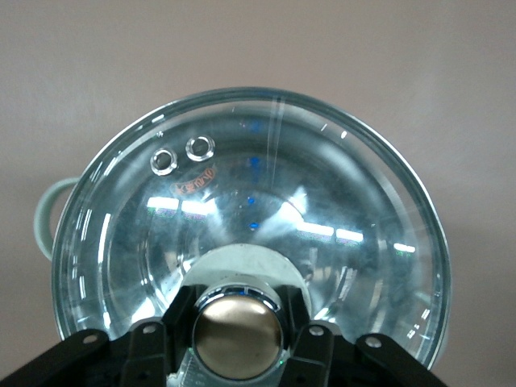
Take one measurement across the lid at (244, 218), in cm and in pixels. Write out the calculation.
Physical size: about 23.4 cm
Endpoints: (66, 204), (443, 235)
Size in pixels = sqrt((443 - 66)^2 + (235 - 204)^2) = 378 px
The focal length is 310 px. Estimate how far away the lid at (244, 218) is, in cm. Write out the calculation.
Distance = focal length * physical size / size in pixels = 310 * 23.4 / 378 = 19.2 cm
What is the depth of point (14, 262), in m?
0.346
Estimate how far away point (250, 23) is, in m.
0.323
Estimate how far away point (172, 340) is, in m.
0.121
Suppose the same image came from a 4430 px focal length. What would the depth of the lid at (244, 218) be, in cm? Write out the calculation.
Distance = focal length * physical size / size in pixels = 4430 * 23.4 / 378 = 274.2 cm
